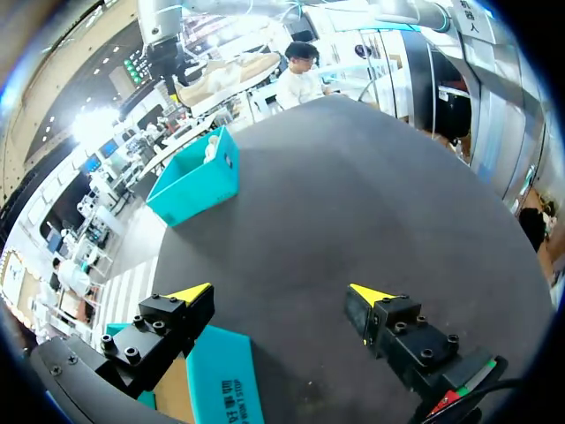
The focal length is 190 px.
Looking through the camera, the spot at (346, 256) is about 31.1cm away.
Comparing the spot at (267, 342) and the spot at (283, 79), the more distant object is the spot at (283, 79).
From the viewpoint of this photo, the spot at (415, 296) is 21.5cm away.
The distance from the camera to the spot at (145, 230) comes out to 252.6cm.
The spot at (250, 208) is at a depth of 49.5cm.
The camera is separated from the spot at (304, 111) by 85.9cm.
